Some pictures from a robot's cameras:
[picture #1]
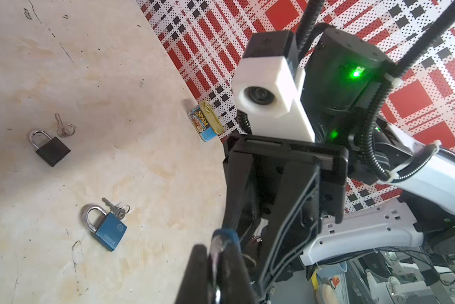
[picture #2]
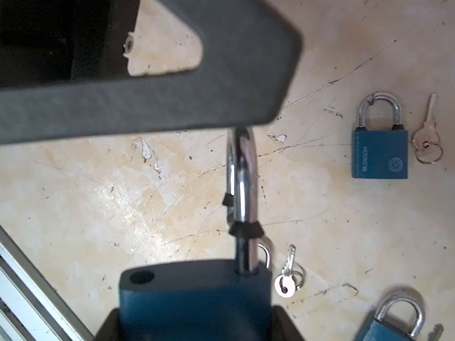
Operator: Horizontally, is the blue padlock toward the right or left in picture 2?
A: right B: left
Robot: A
